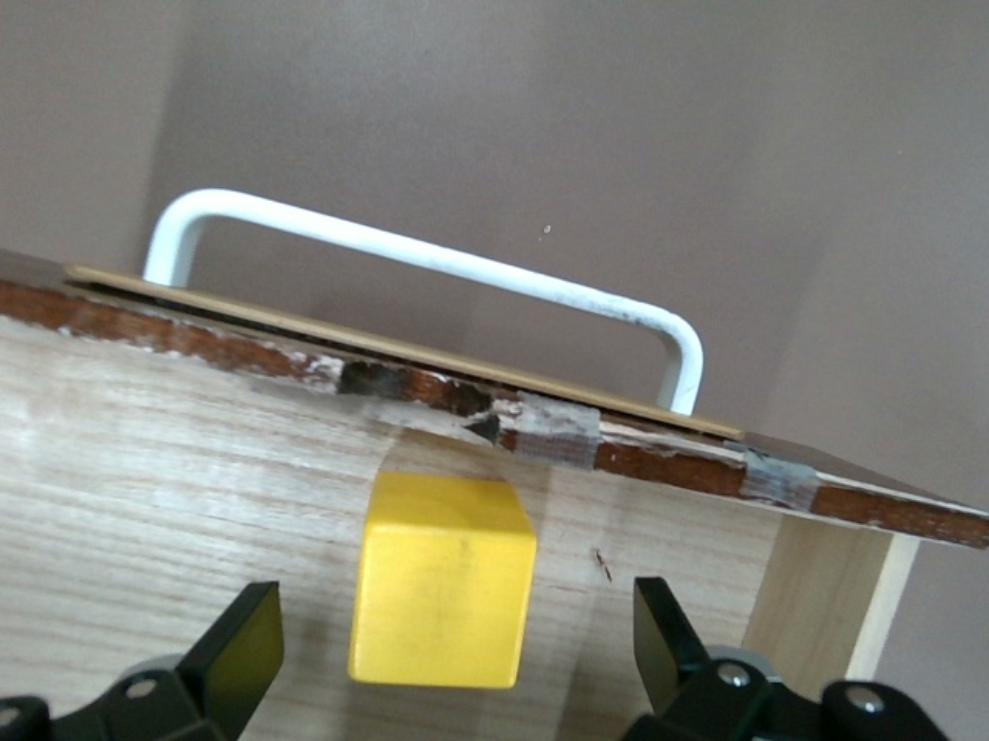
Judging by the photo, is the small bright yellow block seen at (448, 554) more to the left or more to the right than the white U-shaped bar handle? Right.
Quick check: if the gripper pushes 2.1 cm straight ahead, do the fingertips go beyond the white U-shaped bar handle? Yes.
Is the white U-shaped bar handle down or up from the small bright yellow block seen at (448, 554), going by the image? Up.
